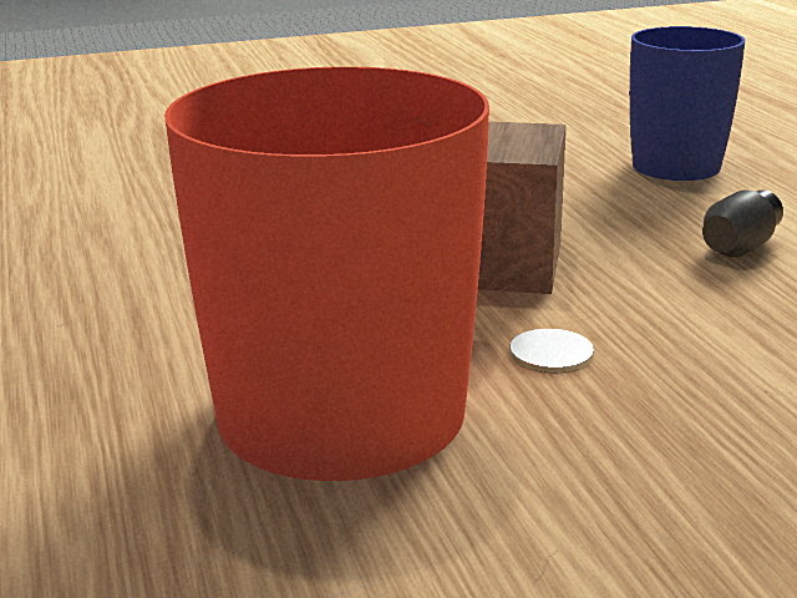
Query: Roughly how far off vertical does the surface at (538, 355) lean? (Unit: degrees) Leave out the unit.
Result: 90
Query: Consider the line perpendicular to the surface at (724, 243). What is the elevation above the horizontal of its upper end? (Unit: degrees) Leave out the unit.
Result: 0
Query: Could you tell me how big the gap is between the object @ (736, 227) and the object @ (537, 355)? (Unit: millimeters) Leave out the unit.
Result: 81
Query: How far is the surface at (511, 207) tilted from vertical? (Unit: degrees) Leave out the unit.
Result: 0
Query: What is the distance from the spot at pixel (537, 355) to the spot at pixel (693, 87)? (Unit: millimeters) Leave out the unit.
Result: 176
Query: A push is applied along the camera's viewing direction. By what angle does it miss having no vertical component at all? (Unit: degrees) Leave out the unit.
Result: 25
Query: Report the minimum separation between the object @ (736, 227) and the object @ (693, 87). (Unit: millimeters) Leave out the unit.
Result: 55
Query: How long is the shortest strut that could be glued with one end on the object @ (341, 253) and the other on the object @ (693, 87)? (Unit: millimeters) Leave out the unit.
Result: 155
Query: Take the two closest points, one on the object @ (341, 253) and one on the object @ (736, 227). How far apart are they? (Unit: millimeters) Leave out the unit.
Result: 101
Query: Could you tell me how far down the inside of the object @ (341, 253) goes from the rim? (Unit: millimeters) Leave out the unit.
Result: 82
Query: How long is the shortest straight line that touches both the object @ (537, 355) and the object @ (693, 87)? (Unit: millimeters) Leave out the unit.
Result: 153
